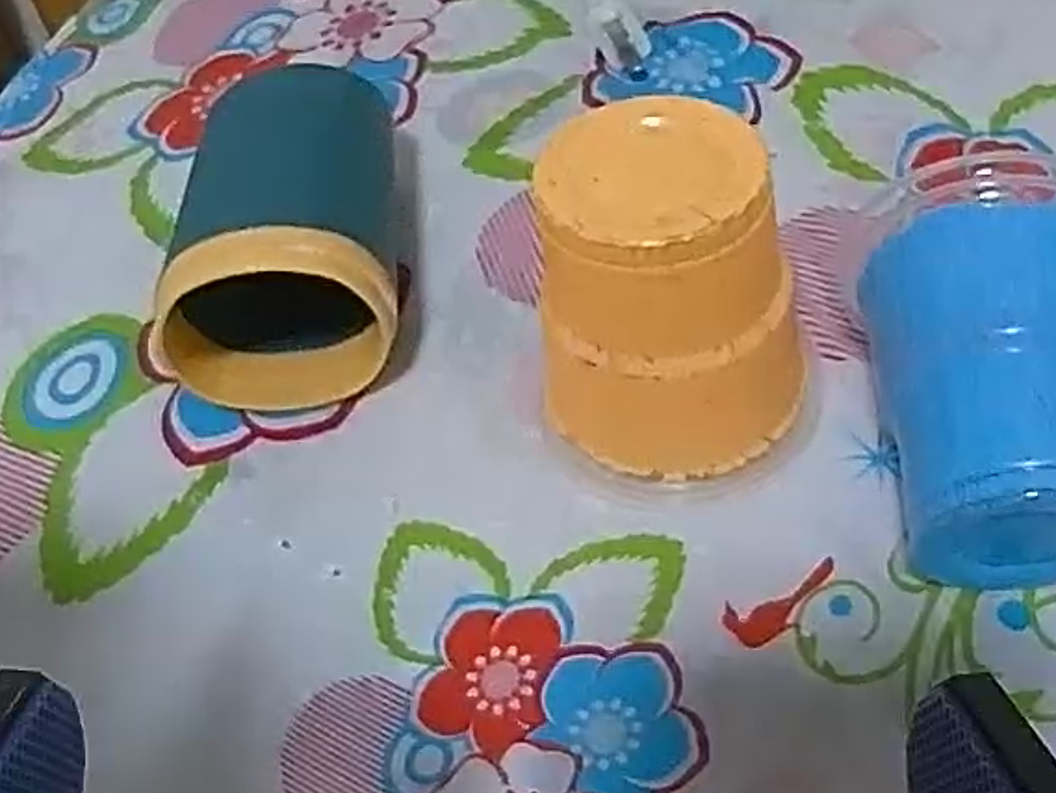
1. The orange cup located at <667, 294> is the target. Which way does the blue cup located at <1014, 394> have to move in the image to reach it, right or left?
left
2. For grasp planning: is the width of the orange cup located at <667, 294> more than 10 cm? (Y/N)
N
